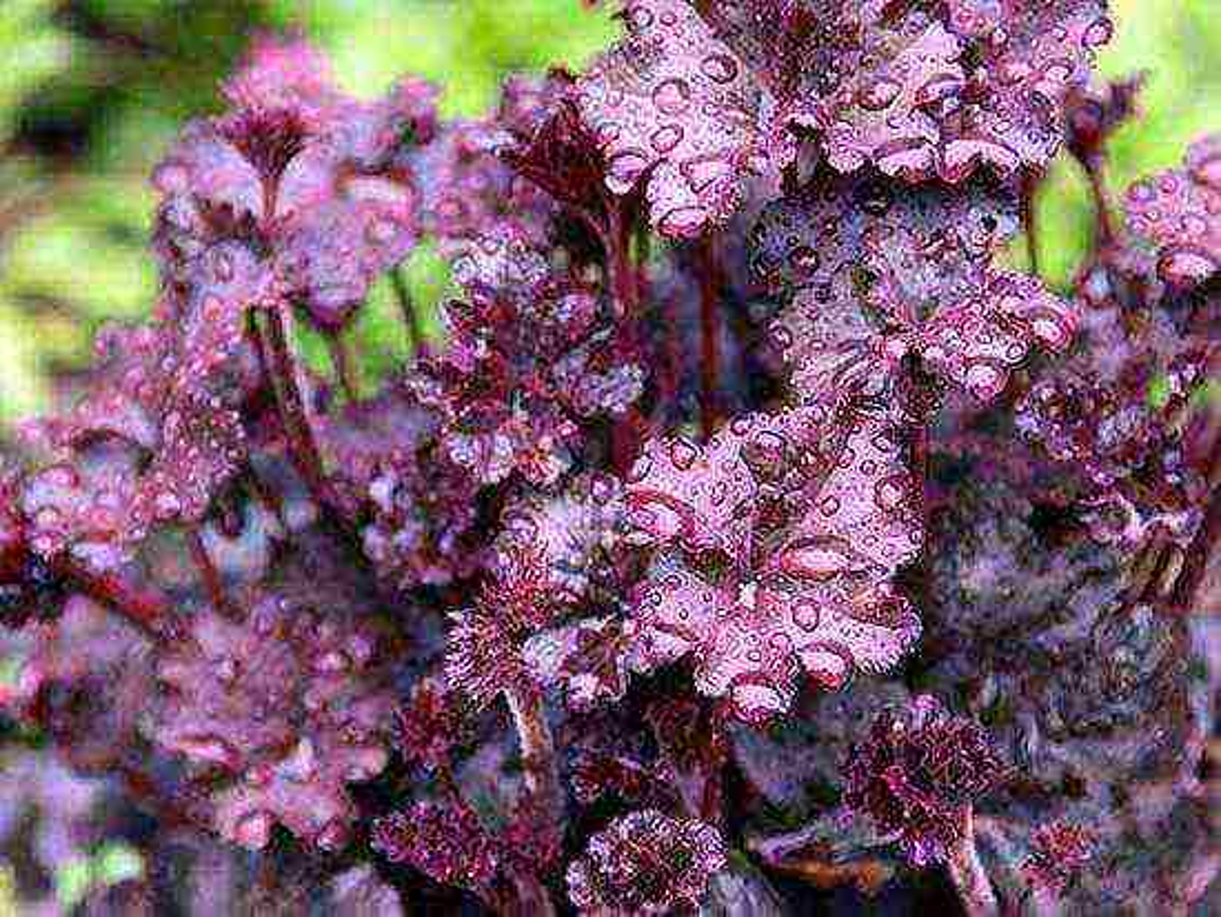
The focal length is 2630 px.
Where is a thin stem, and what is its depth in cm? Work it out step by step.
Pixel: (624, 323)
Edges: (616, 198), (627, 469)
Size in pixels = √((627 − 616)² + (469 − 198)²) = 271 px
Real size ≈ 3.1 cm
Distance = focal length × real size / size in pixels = 2630 × 3.1 / 271 = 30.1 cm
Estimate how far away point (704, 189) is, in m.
0.265
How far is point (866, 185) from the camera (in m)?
0.278
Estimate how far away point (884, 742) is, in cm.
28.0
